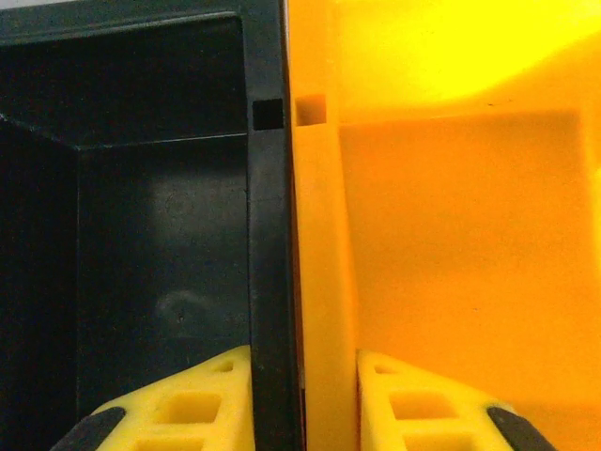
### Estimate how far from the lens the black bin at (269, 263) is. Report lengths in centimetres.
about 7.9 cm

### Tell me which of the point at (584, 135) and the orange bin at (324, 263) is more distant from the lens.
the point at (584, 135)

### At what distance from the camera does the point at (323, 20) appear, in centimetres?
about 8.4 cm

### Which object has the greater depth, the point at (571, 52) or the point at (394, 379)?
the point at (571, 52)

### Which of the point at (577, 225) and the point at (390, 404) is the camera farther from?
the point at (577, 225)

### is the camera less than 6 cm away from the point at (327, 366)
no

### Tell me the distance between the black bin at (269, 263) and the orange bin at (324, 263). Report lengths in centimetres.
about 1.2 cm

